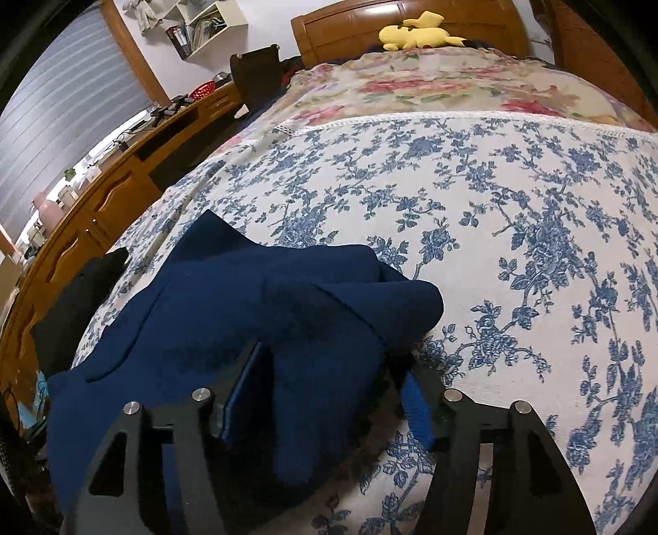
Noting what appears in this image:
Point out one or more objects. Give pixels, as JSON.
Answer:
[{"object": "navy garment", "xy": [246, 321]}]

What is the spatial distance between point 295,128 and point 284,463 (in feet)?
1.80

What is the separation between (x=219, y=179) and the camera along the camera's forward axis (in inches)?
17.03

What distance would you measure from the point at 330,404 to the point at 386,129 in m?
0.39

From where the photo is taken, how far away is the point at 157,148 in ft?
3.11

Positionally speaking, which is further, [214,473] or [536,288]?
[536,288]

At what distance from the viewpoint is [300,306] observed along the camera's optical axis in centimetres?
11.8

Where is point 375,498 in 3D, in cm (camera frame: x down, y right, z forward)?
(11.3, 2.6, 10.0)

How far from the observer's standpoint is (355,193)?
0.26 meters

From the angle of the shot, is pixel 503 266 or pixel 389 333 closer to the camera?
pixel 389 333

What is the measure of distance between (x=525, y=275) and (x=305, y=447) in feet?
0.57

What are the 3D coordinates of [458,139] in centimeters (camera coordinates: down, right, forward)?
(-19.2, 17.5, 27.3)

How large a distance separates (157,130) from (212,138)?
362 mm

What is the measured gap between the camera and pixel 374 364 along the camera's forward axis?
0.10 metres

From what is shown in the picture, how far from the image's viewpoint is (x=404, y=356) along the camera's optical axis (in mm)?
104

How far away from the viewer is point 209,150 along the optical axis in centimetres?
110.6

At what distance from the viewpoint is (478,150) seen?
24.5 centimetres
